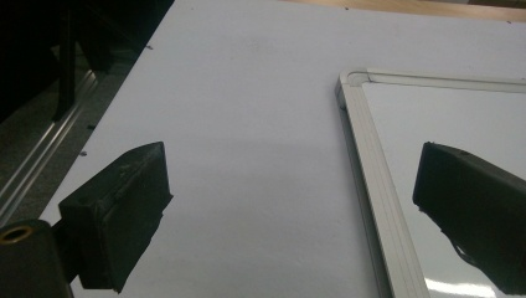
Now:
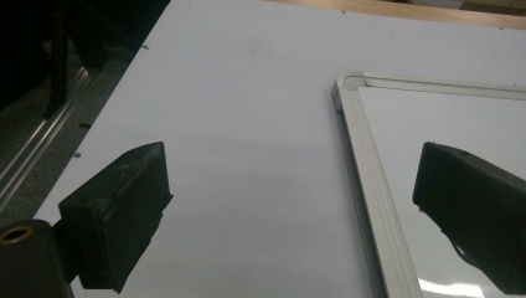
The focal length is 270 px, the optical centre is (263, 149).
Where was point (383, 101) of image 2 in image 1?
[387, 97]
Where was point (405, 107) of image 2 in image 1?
[409, 103]
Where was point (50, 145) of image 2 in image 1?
[59, 148]
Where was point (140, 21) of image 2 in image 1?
[145, 24]
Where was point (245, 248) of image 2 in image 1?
[247, 246]
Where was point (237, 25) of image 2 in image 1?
[240, 24]
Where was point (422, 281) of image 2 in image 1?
[428, 280]
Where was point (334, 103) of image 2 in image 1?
[337, 100]
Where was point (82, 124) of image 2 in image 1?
[90, 126]
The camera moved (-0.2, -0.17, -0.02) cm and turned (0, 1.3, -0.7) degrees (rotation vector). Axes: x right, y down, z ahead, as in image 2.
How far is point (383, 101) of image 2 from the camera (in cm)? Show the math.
Match in image 1: (387, 97)
Lens distortion: small
With the camera's turn undone = (387, 97) rotated by (0, -1.3, 0.7) degrees = (380, 99)
Shift in x = 380 - 383 = -3 px, too small to triangulate
Depth by eye ≈ 20.7 cm
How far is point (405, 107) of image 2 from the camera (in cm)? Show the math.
Match in image 1: (409, 103)
Lens distortion: small
With the camera's turn undone = (409, 103) rotated by (0, -1.3, 0.7) degrees = (402, 105)
Shift in x = 402 - 405 = -3 px, too small to triangulate
Depth by eye ≈ 20.5 cm
